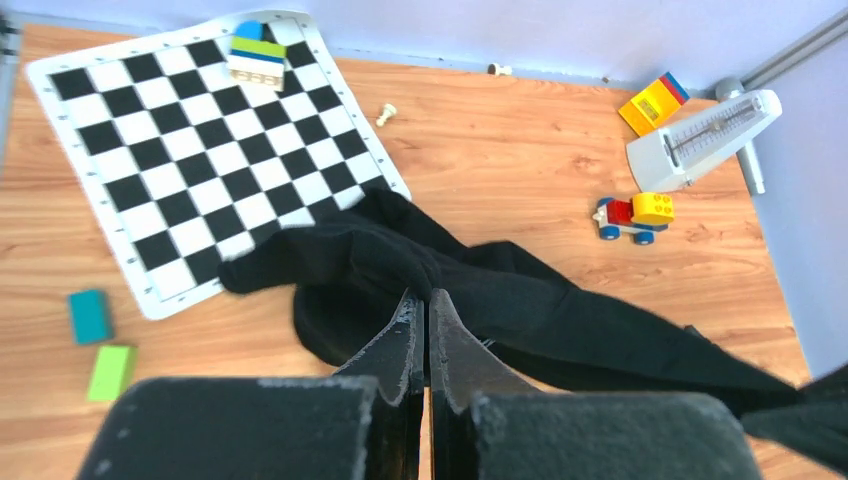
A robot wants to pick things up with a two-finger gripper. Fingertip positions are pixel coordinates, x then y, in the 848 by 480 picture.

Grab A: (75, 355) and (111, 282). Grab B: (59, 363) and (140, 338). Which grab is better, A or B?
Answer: A

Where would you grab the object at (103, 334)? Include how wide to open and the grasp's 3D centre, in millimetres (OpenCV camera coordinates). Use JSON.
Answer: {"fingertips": [[67, 326], [121, 311]], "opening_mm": 47, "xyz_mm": [-340, 75, 430]}

